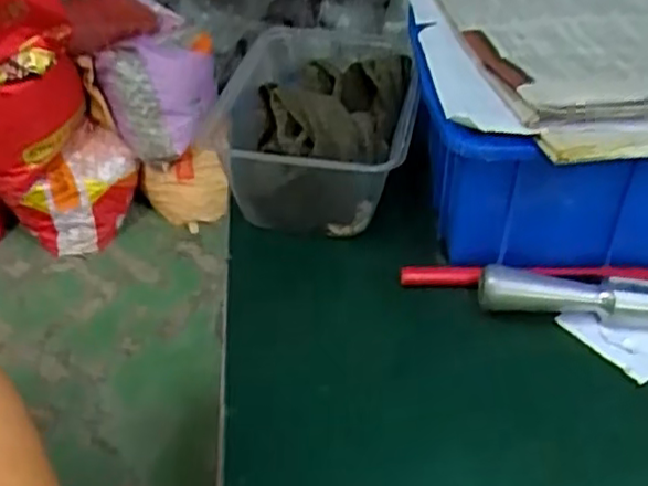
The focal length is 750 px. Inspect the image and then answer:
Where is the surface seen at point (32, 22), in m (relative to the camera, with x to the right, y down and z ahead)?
(-0.730, -0.552, 1.844)

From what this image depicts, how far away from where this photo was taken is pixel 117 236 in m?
1.836

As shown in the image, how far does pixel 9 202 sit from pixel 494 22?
1.581m

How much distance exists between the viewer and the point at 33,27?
71.46 inches

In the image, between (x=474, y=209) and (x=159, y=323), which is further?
(x=159, y=323)

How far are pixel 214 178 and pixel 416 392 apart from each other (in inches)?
56.76

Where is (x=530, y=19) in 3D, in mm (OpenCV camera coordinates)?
(106, -115, 388)

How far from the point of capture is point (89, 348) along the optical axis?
151.2cm

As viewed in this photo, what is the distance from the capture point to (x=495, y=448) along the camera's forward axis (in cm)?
31.5

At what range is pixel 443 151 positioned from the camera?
14.37 inches

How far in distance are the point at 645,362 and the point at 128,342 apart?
1.196 metres

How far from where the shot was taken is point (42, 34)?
73.34 inches

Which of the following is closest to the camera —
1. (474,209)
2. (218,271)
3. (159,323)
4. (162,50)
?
(474,209)

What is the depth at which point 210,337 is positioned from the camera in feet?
4.886

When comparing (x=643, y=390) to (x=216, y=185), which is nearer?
(x=643, y=390)

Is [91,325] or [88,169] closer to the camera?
[91,325]

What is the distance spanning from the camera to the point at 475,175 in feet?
1.171

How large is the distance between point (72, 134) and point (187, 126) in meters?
0.344

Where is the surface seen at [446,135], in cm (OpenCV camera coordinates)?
(5.7, -5.0, 35.3)

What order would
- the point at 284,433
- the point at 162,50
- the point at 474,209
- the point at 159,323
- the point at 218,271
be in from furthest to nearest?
the point at 162,50, the point at 218,271, the point at 159,323, the point at 474,209, the point at 284,433

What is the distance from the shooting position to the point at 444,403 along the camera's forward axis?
0.332 metres

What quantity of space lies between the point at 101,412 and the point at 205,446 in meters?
0.274

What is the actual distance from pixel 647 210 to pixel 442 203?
9.6cm
